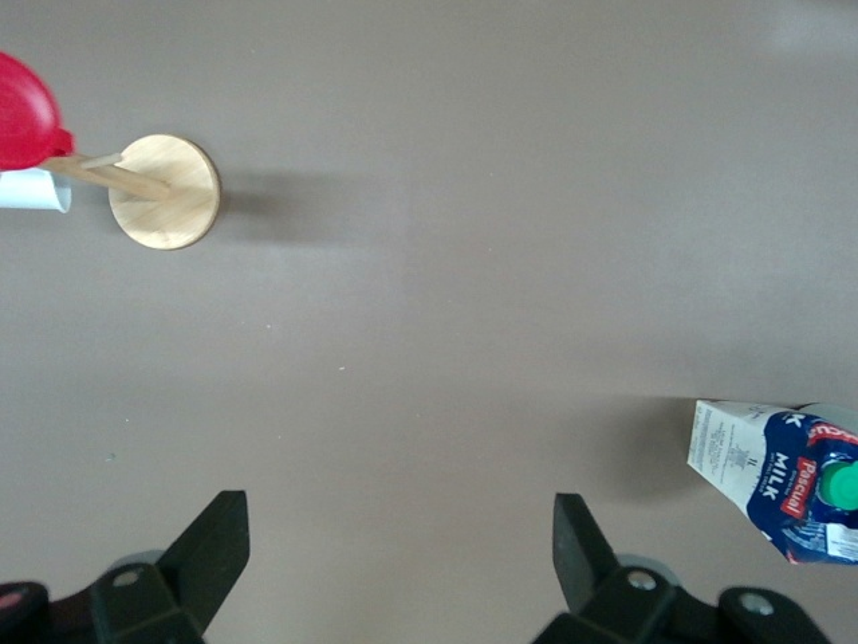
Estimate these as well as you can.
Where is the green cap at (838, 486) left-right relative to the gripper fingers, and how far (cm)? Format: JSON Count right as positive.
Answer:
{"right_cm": 29.4}
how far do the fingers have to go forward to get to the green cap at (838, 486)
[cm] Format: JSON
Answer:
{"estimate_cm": 19.2}
